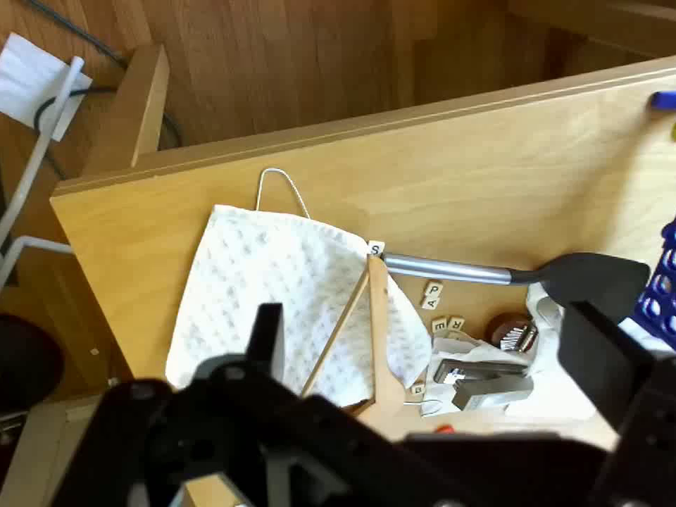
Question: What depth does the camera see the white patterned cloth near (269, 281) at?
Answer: 21.2 inches

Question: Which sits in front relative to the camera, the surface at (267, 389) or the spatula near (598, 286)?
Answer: The surface at (267, 389)

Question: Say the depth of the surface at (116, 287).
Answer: 20.0 inches

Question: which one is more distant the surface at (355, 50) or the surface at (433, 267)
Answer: The surface at (355, 50)

